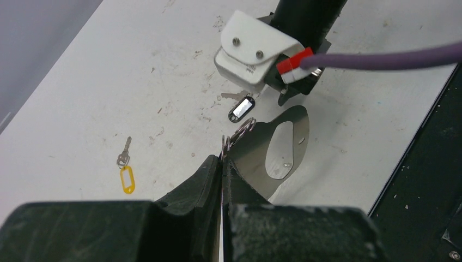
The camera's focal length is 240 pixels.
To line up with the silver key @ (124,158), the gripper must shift left.
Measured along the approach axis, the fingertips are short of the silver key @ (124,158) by 14.4 cm.
